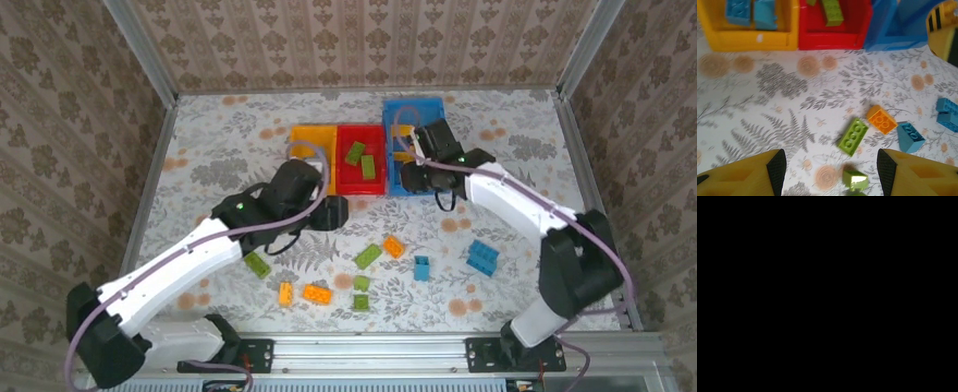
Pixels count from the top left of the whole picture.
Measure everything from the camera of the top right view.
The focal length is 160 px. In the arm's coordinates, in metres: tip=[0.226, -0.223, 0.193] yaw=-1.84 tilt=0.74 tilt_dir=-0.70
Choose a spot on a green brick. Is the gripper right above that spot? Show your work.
Green brick: at (852, 136)
Going straight down, the gripper lands at: (792, 141)
Gap right in the image: about 0.108 m
Gap up in the image: about 0.005 m
Image right, in the arm's axes = (cos(yaw), sin(yaw)) = (cos(-1.84), sin(-1.84)) = (-0.266, -0.964)
Image up, in the arm's axes = (-sin(yaw), cos(yaw)) = (0.964, -0.266)
Move = gap right * image right + gap up * image up = 0.108 * (-0.266, -0.964) + 0.005 * (0.964, -0.266) = (-0.024, -0.105) m
New position = tip + move = (0.226, -0.223) + (-0.024, -0.105) = (0.202, -0.328) m
Length of the move = sqrt((-0.024)^2 + (-0.105)^2) = 0.108 m
Lined up (within 0.02 m)? 0.108 >= 0.02, so no
